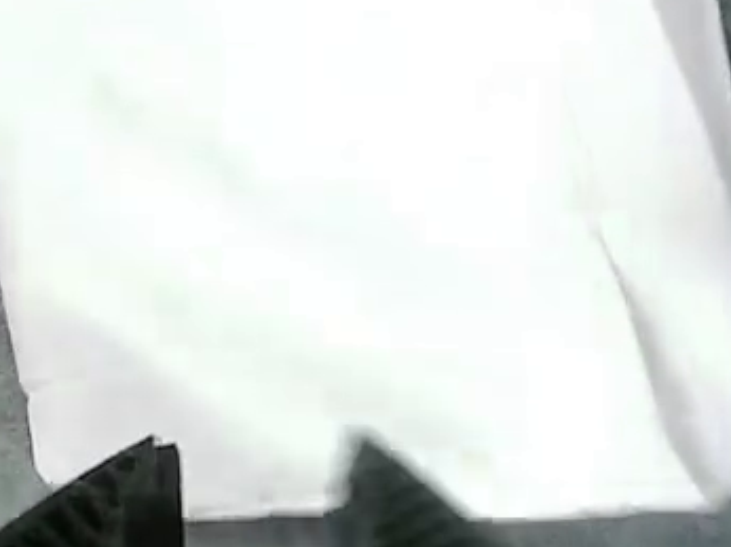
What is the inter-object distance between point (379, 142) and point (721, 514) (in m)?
0.109

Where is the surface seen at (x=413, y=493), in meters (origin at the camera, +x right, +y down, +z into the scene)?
(0.006, 0.028, 0.124)

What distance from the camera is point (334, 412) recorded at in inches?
8.86

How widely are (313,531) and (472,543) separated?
5.32 inches

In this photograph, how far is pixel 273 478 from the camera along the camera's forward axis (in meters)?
0.229

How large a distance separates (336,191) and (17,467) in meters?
0.129

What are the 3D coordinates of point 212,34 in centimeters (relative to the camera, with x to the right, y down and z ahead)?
(-3.7, -5.7, 23.3)

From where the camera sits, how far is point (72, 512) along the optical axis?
0.112 m

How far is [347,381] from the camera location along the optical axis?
224 mm

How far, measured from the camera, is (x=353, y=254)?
0.223 metres

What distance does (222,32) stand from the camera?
0.761 feet

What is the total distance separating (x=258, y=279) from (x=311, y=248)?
0.051 ft

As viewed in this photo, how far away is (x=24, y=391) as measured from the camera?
0.860 feet

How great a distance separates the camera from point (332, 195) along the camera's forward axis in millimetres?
225

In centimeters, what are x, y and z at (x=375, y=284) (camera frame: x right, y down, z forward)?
(0.2, 0.2, 22.2)

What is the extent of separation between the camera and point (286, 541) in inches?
9.58
